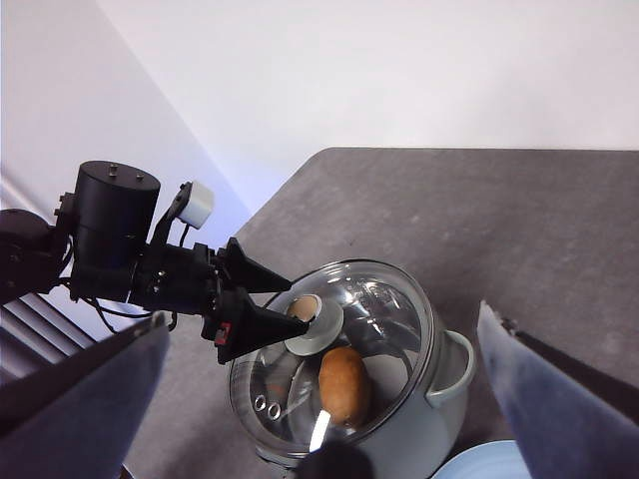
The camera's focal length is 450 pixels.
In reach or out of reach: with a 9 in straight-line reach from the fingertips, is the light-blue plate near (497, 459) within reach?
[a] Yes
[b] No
b
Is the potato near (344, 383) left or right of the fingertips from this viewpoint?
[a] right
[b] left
a
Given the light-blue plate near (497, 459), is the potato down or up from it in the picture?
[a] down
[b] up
b
